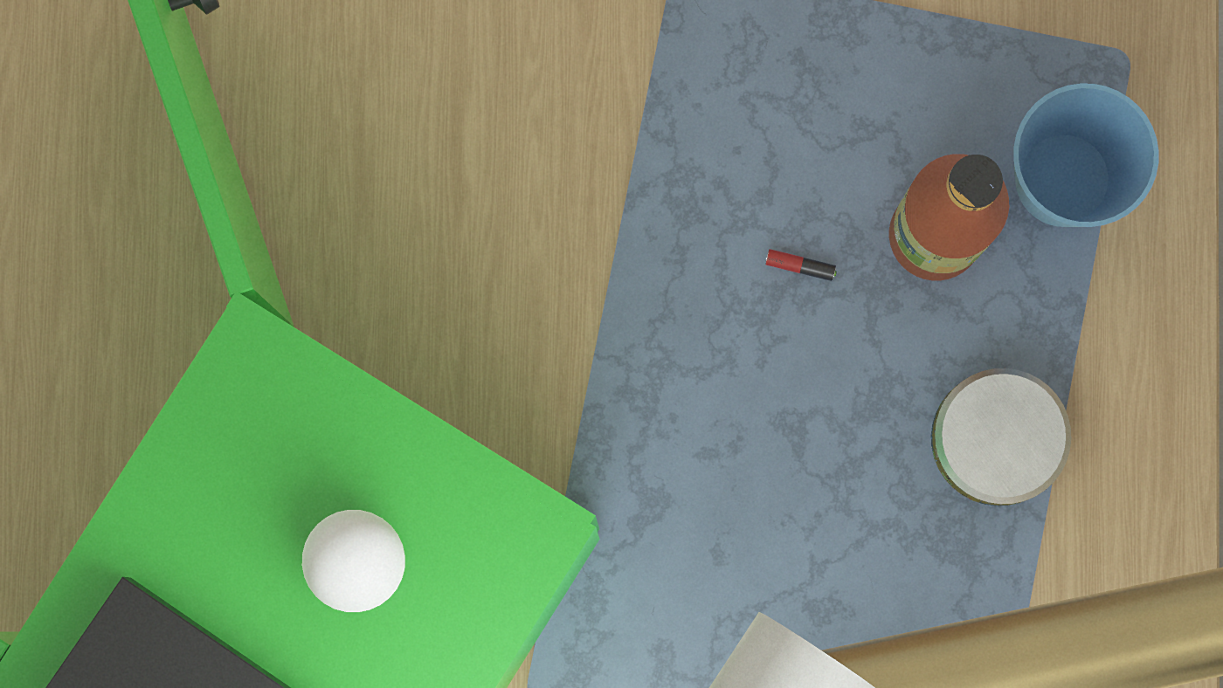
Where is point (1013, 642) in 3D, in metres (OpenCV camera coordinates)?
(0.200, 0.149, 1.535)

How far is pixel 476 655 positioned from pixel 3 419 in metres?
0.409

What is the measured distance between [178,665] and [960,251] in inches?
20.36

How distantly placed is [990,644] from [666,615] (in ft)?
1.444

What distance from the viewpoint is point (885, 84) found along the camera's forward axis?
6.481 ft

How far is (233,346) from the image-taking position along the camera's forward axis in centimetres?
174.5

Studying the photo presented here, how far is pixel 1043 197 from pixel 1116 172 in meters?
0.050

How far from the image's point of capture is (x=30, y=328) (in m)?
1.966

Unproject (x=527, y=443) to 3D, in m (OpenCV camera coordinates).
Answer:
(-0.054, 0.063, 1.957)

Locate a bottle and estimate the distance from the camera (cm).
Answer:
[949, 216], 178.9 cm

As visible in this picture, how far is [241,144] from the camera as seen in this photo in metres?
1.977

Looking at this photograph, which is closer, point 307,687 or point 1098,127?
point 307,687

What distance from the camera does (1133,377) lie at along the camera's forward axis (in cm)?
195.9

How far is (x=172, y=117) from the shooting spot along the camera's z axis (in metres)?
1.757

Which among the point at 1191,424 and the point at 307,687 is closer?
the point at 307,687

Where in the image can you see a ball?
[353, 560]

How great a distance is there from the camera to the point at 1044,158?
196.6 centimetres

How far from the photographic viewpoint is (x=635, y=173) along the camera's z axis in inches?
77.59
